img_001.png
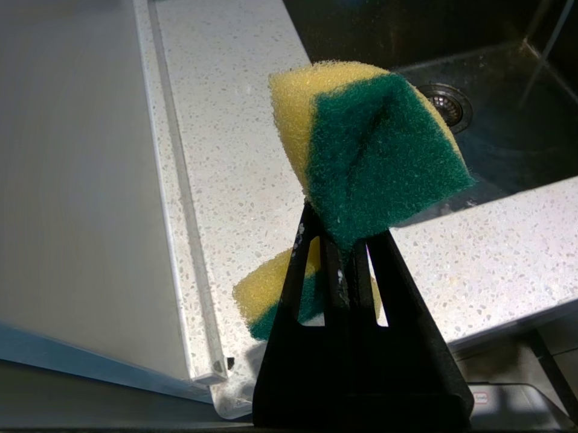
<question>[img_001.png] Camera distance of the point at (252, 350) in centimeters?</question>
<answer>28.8</answer>
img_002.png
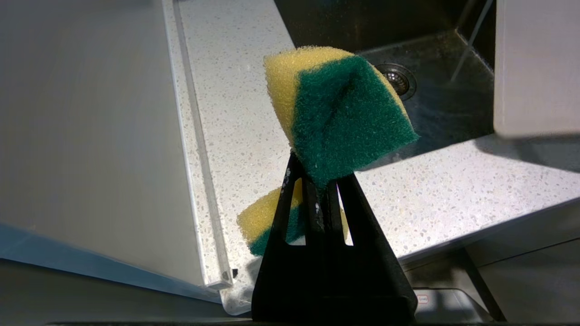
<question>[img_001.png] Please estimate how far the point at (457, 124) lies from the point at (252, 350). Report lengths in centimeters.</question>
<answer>55.3</answer>
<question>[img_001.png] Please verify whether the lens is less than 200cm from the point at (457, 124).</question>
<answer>Yes.</answer>
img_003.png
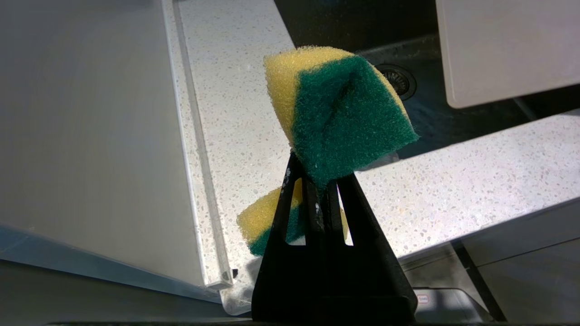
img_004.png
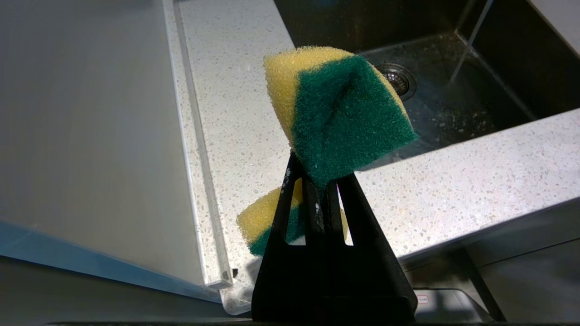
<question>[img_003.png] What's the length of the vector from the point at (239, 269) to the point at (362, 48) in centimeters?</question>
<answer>61.9</answer>
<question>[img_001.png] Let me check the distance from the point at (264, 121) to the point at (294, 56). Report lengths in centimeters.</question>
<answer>10.8</answer>
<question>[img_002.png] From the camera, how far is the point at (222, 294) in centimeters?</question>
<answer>27.6</answer>
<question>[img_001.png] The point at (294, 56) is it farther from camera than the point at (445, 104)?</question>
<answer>No.</answer>
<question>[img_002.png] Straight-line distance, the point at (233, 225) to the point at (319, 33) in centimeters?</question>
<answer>51.0</answer>
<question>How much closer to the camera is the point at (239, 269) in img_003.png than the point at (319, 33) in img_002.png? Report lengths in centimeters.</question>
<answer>36.3</answer>
